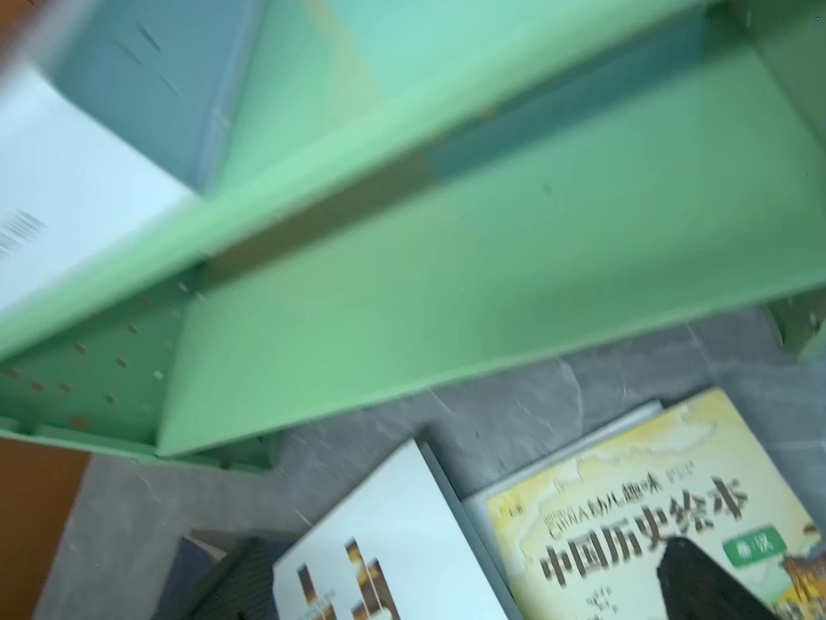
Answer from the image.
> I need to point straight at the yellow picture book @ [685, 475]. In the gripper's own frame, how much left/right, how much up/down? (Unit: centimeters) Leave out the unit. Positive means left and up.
[-15, -12]
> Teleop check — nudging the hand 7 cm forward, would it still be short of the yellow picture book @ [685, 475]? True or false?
true
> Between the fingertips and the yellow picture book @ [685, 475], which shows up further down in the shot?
the fingertips
